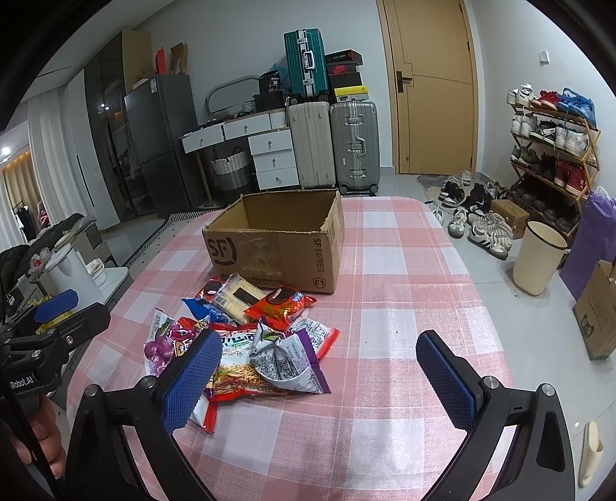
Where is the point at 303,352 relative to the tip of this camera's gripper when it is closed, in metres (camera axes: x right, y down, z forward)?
(-0.015, 0.043, 0.079)

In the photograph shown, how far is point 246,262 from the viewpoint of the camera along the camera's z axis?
1.190 feet

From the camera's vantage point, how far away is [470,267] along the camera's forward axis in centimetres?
110.8

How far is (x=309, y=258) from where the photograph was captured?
329 millimetres

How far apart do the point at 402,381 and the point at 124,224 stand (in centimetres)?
375.8

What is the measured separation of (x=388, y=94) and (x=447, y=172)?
114.9cm

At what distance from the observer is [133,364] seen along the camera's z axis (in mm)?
272

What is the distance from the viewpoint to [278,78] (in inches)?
58.72

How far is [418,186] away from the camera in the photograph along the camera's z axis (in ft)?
6.745

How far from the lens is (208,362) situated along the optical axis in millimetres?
95

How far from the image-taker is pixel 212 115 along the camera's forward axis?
79.35 inches

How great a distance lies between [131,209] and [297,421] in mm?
3498

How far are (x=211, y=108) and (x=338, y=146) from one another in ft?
5.033

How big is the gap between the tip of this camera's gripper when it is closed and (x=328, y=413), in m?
0.154

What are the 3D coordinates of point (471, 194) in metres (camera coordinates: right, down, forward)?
(1.324, -0.626, 1.672)

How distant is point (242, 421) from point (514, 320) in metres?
1.143

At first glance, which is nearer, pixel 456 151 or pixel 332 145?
pixel 332 145

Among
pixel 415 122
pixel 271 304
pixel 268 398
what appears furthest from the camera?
pixel 415 122

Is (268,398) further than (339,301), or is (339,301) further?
(339,301)

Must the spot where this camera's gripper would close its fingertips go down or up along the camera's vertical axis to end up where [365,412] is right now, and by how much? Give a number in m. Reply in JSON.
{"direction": "down", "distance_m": 0.120}

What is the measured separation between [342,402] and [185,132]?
2.699 m

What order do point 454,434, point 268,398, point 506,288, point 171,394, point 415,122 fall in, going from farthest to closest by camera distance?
point 415,122
point 506,288
point 268,398
point 454,434
point 171,394

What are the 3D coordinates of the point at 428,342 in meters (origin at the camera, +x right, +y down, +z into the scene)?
(0.048, 0.033, 0.093)

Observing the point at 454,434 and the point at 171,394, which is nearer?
the point at 171,394

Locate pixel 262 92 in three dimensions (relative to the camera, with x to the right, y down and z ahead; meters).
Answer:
(-0.478, -1.475, 1.561)

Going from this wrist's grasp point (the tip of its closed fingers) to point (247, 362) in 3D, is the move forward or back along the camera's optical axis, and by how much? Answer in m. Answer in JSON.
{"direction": "forward", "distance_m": 0.103}

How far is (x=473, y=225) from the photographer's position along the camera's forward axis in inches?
50.76
